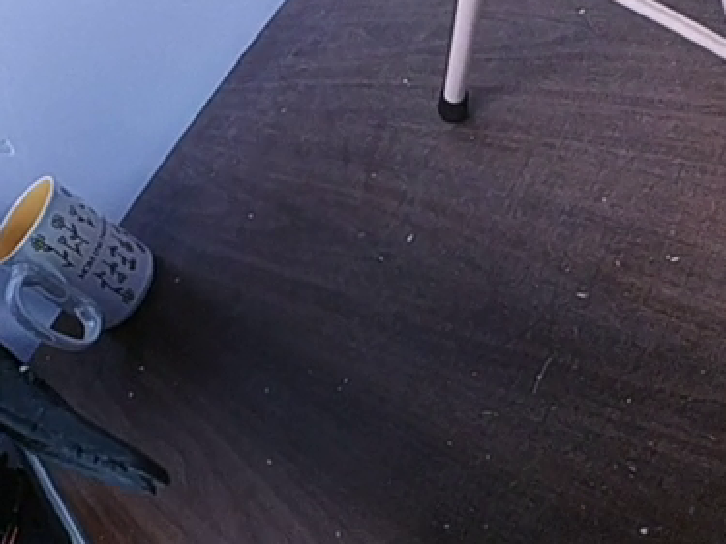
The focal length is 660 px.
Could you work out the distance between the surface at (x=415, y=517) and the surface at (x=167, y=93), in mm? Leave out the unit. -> 568
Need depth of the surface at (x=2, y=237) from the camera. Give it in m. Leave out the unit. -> 0.497
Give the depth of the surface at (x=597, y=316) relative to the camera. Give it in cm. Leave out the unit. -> 29.6
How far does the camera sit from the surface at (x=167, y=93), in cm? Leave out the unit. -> 69.8
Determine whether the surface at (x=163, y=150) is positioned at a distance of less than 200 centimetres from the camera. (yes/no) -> Yes
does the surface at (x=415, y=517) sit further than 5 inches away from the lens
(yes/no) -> Yes
